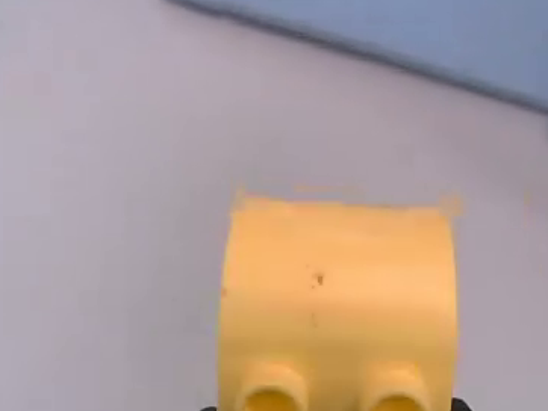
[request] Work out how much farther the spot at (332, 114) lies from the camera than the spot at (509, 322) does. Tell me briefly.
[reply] 9.1 centimetres, approximately.
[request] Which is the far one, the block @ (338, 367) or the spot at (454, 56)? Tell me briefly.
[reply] I'd go with the spot at (454, 56).
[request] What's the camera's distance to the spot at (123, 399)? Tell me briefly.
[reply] Somewhere near 29.5 centimetres.
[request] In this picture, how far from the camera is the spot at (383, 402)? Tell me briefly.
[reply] About 8.1 centimetres from the camera.
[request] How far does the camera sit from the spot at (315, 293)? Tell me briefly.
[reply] Depth: 8.3 centimetres.
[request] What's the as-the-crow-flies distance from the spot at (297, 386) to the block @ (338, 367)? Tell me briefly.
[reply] Estimated: 0.6 centimetres.
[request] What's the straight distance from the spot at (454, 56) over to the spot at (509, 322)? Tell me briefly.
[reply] Approximately 24.3 centimetres.
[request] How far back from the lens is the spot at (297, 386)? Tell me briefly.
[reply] The spot at (297, 386) sits about 8.2 centimetres away.
